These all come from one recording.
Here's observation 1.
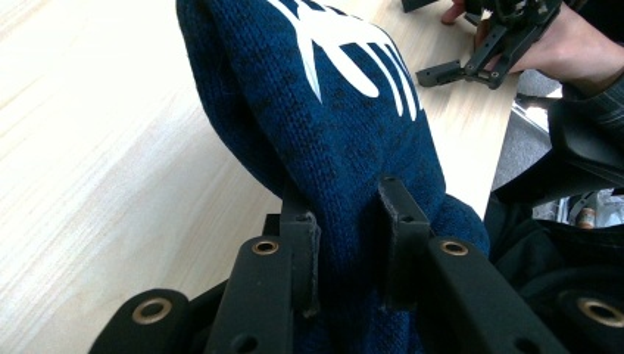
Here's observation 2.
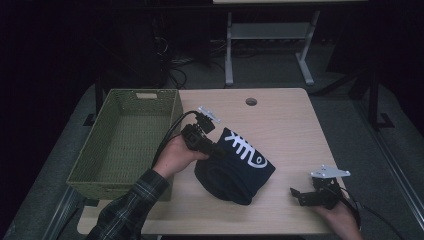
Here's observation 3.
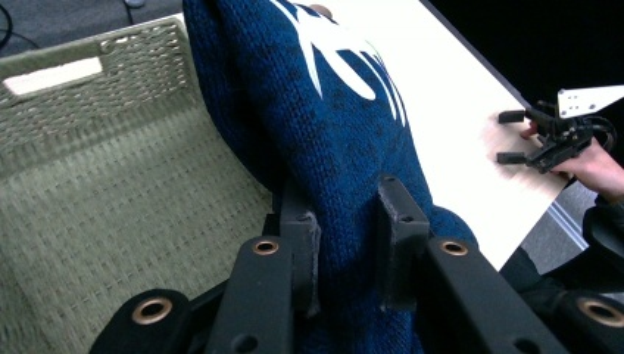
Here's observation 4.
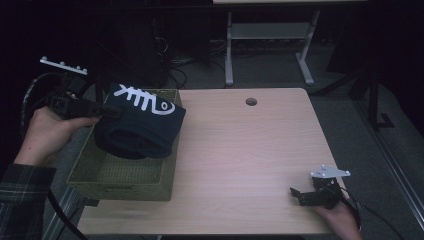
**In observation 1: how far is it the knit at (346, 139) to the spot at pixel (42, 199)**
~210 mm

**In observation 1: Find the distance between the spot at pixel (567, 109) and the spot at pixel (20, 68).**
~525 mm

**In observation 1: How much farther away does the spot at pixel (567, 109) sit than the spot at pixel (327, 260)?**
~284 mm

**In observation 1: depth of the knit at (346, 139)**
~101 mm

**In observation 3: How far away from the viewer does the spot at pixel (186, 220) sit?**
~368 mm

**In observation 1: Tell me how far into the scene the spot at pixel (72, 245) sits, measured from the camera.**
~200 mm

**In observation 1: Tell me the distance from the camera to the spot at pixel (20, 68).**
~219 mm

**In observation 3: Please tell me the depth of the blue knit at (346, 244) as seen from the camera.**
~88 mm

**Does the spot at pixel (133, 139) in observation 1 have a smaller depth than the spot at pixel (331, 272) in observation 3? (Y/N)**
N

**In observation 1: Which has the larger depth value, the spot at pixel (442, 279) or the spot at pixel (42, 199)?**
the spot at pixel (42, 199)

